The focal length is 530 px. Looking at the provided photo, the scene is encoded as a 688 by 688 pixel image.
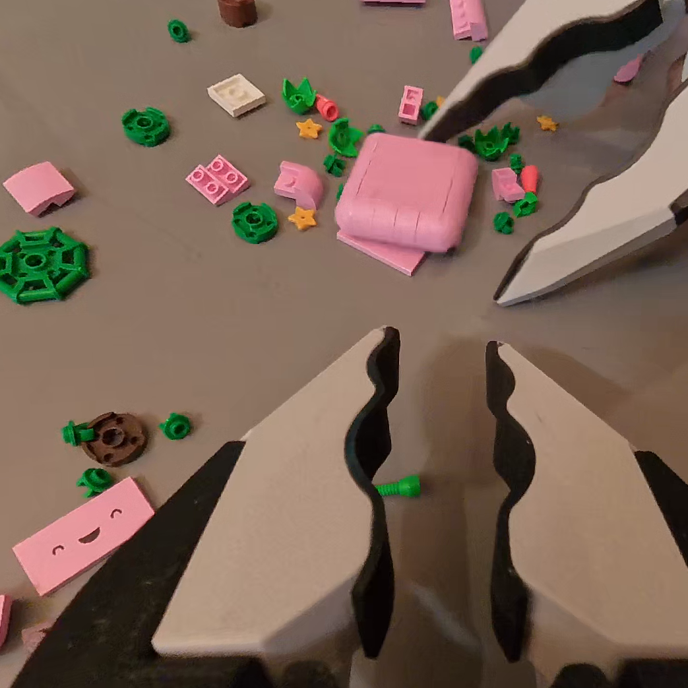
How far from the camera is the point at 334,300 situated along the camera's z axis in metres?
0.198

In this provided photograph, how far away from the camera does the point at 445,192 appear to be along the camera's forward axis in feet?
0.654

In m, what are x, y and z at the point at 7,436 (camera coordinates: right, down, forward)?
(-0.093, 0.029, 0.177)

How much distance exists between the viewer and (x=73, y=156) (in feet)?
0.762

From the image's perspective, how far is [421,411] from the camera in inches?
6.89

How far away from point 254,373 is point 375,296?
0.050 meters

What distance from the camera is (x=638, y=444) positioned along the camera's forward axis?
16.5cm

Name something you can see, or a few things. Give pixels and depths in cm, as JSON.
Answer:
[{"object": "flat pink plate", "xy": [388, 257], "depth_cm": 20.3}, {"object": "small green peg", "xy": [400, 486], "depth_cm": 15.8}, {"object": "pink rounded block", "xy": [405, 193], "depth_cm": 20.0}]

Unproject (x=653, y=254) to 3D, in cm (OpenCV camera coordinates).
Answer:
(13.1, -3.7, 20.5)

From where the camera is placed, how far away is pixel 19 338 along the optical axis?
0.193 m

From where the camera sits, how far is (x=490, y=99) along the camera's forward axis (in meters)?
0.201

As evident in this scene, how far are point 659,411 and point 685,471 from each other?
0.075 ft

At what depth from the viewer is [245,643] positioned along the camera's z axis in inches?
2.53
